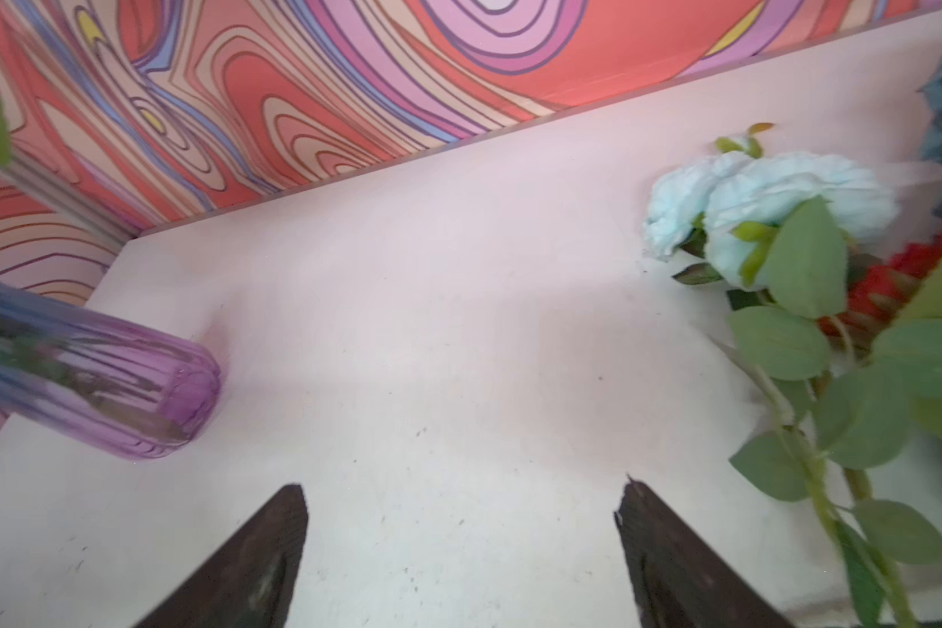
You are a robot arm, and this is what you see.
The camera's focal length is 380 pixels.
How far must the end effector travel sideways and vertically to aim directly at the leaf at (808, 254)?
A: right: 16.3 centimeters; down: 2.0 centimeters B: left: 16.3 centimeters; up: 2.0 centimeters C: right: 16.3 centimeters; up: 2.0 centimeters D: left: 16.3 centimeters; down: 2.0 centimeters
C

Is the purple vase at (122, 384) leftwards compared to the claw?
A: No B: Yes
B

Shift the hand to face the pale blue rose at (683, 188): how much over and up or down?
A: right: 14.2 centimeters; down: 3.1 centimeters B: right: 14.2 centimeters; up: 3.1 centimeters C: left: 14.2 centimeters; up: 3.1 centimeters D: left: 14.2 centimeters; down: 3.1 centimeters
B

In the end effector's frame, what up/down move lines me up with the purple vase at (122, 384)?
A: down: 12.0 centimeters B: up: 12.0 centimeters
A

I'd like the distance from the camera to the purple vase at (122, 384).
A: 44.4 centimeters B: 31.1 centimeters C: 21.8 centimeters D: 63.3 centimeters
B

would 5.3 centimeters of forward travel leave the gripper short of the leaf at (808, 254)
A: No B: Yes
B

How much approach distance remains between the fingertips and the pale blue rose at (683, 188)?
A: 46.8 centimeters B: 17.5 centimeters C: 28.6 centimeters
B

